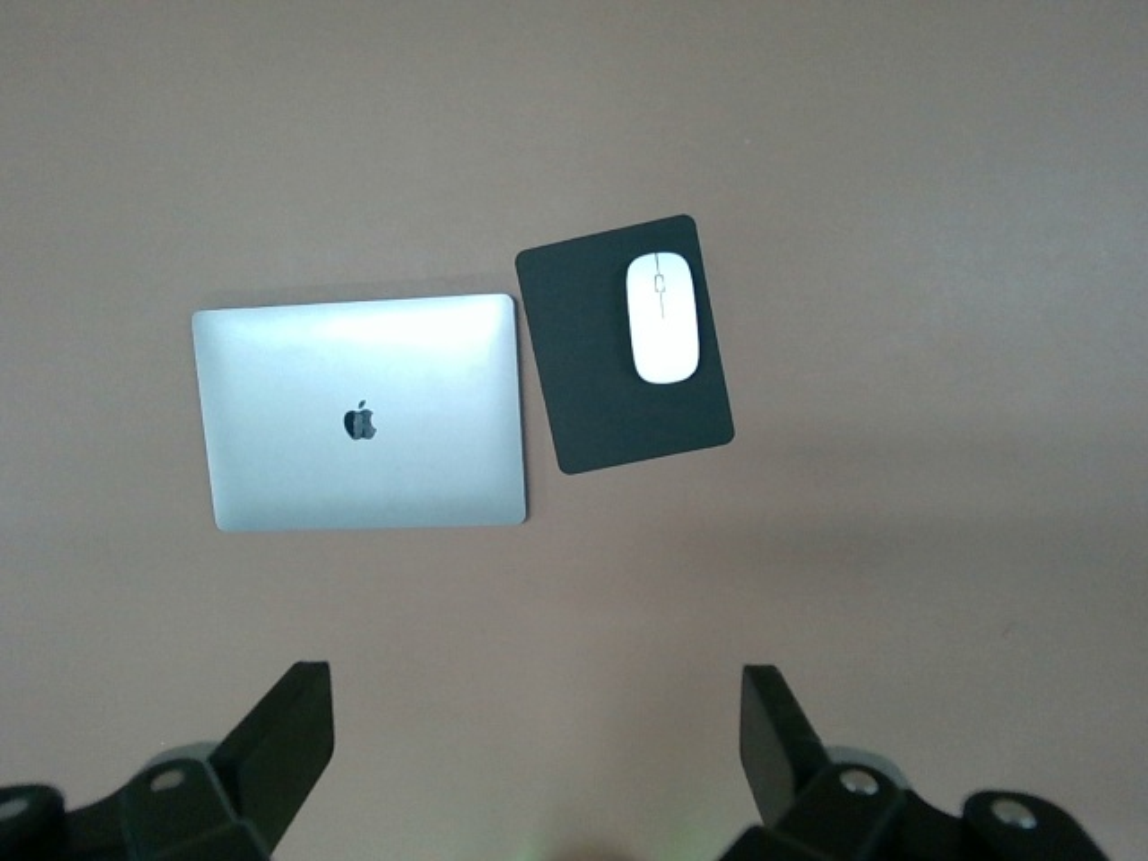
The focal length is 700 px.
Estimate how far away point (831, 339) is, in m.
0.621
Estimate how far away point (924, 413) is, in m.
0.625
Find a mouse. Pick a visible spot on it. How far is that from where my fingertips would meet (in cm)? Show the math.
Where the fingertips would meet: pixel (536, 701), depth ~ 16.4 cm
Mouse: pixel (662, 318), depth ~ 59.9 cm
Ahead = object depth - fingertip depth = 59.9 - 16.4 = 43.5 cm
Right of the fingertips ~ 8.2 cm
Down from the fingertips ~ -16.5 cm
Total distance = sqrt(ahead**2 + right**2 + down**2) = sqrt(43.5**2 + 8.2**2 + (-16.5)**2) = 47.2 cm
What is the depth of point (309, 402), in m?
0.649
